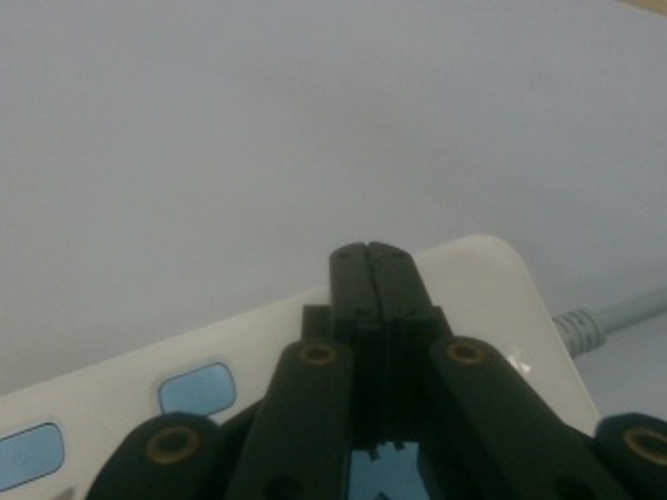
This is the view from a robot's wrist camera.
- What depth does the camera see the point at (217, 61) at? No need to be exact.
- The camera is 178 mm from the point at (217, 61).
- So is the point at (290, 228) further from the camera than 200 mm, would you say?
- no
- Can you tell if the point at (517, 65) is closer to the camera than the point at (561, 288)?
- no
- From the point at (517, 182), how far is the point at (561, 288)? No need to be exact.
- About 41 mm apart.
